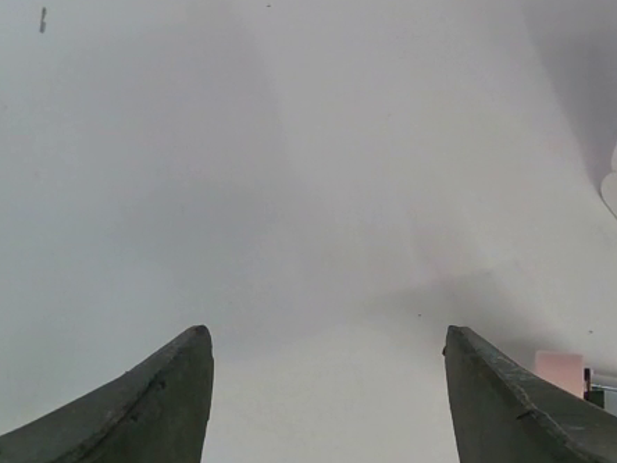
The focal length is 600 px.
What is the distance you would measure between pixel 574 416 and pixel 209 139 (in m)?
0.214

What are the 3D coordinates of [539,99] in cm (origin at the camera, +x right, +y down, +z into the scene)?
(11.9, -6.8, 30.7)

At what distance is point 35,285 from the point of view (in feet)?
0.789

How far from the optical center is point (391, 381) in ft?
0.825

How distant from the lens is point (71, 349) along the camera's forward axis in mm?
235

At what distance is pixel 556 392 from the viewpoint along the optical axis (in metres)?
0.098

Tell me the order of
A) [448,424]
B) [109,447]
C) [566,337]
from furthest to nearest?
1. [566,337]
2. [448,424]
3. [109,447]

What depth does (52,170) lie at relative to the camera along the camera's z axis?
256mm

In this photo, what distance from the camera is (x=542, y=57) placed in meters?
0.316

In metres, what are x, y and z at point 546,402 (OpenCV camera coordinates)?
(0.038, 0.027, 0.092)

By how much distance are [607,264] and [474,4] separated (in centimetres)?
15.1

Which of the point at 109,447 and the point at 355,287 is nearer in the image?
the point at 109,447

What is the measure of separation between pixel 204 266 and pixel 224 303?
0.018m

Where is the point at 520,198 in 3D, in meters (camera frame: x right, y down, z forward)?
(0.103, -0.016, 0.288)

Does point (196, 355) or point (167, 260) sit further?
point (167, 260)

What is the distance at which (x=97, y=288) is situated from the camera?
0.799 ft

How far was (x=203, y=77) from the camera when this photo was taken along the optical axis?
28.0cm

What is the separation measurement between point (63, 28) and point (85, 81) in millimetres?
28

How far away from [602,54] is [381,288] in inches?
7.30

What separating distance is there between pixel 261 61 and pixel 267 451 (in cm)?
17.4

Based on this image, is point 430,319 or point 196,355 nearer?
point 196,355

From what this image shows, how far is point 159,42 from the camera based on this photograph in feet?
0.924

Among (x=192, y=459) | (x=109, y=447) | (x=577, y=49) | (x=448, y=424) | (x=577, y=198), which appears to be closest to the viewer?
(x=109, y=447)
